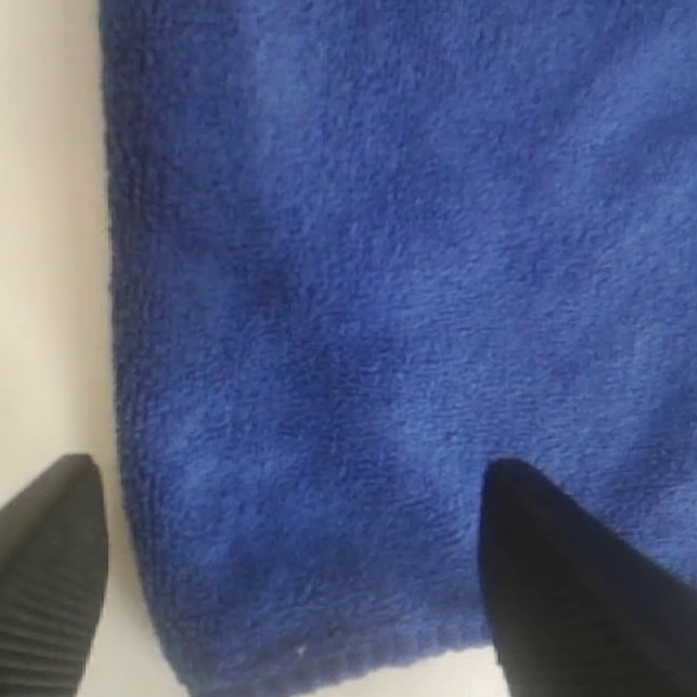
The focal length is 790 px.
### Forward distance along the gripper's axis, fingertips to the blue towel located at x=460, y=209? Report lengths in m.
0.038

### Camera view: the blue towel left or right of the gripper?
right

